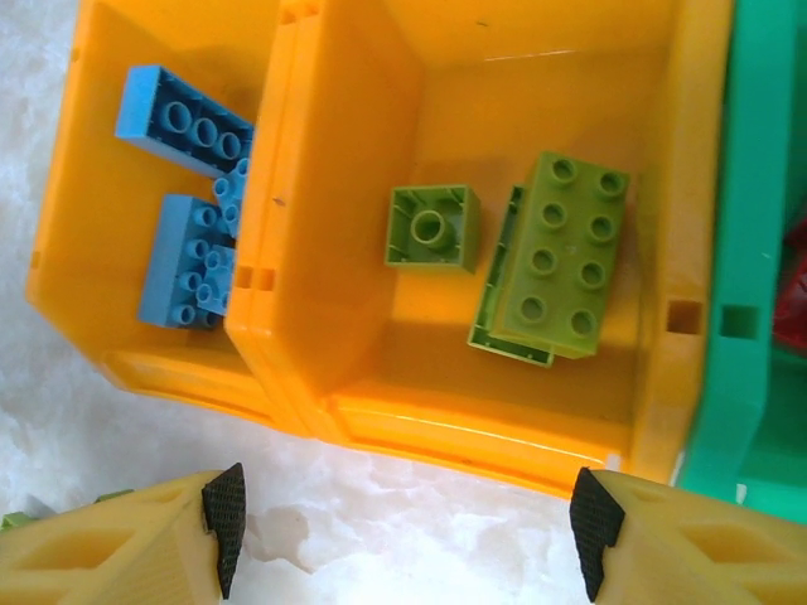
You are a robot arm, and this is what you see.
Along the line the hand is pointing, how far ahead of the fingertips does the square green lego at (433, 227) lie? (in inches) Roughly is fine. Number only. 5
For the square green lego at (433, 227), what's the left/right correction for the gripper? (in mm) 12 right
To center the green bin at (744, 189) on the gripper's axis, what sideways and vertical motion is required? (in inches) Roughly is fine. 3 right / 2 up
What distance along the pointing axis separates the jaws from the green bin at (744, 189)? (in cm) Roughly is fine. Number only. 3
